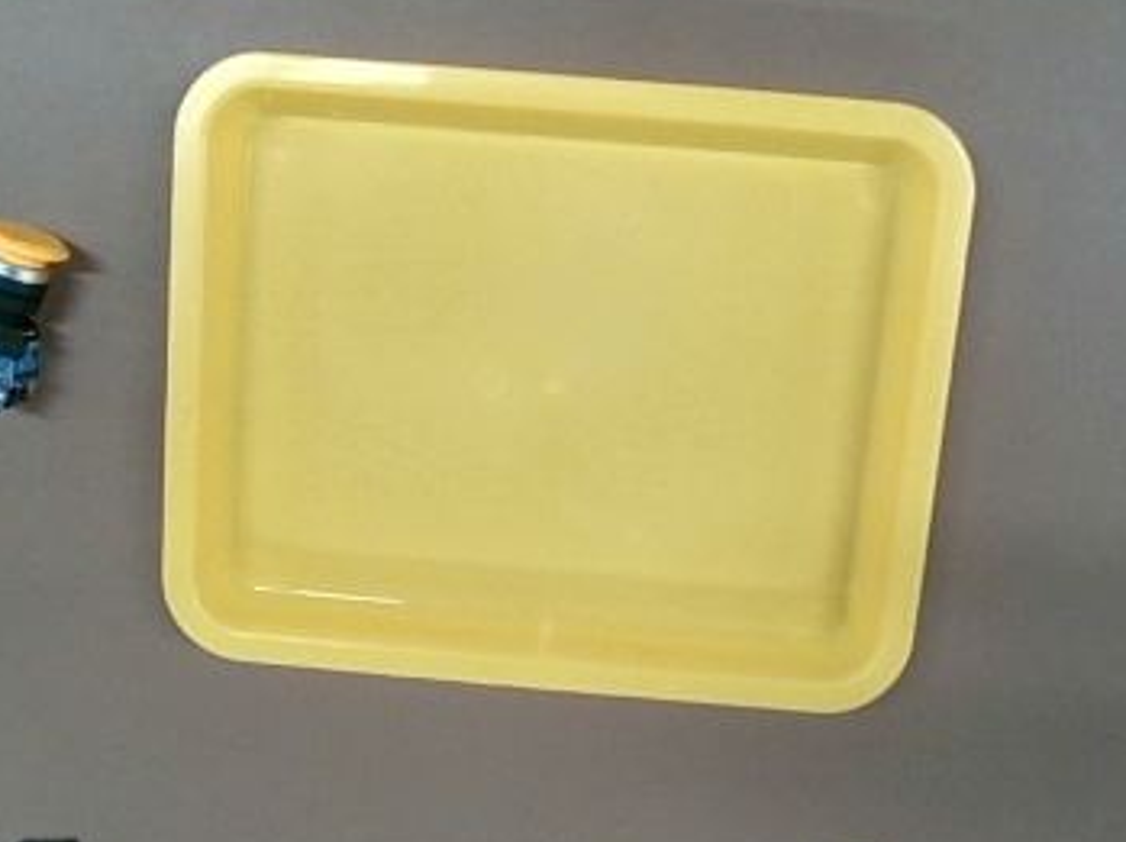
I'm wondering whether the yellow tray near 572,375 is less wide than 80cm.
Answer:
yes
